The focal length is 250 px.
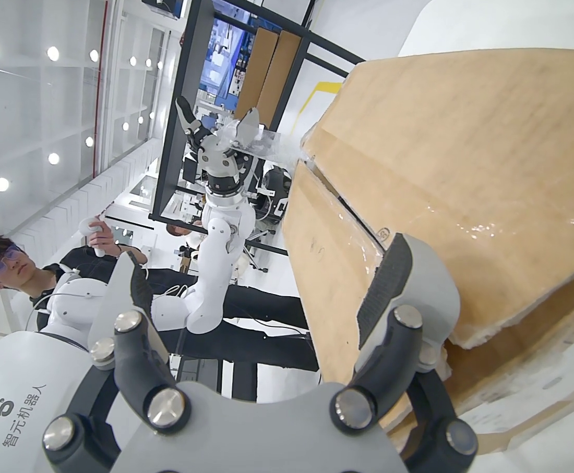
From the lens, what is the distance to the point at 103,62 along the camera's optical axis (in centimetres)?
400.8

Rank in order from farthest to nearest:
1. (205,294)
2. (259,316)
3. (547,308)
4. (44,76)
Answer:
(44,76)
(259,316)
(205,294)
(547,308)

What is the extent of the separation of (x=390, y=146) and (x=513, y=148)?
0.081 meters

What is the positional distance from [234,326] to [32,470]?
792 millimetres

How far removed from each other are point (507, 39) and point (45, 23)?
540.1cm

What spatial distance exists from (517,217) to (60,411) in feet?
1.668

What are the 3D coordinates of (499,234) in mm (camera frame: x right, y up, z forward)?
(86, 0, 104)

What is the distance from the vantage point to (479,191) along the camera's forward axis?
0.117 m

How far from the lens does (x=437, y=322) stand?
0.081 metres

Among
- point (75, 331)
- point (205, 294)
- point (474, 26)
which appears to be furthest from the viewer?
point (205, 294)

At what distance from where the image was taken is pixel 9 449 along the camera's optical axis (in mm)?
248

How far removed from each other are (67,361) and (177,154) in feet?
2.389

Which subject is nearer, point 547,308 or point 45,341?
point 547,308

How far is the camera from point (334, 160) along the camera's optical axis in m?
0.246

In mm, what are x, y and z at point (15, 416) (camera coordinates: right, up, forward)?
(-329, -222, 271)

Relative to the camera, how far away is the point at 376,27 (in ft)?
5.756

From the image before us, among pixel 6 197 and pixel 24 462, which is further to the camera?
pixel 6 197

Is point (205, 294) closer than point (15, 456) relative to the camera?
No

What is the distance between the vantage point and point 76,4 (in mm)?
3298

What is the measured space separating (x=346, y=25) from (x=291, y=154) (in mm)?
2751

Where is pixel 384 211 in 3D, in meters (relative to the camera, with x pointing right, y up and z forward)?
(0.060, 0.014, 0.161)

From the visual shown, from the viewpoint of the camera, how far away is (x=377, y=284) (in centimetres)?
9.5

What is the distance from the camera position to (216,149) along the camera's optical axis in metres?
0.393
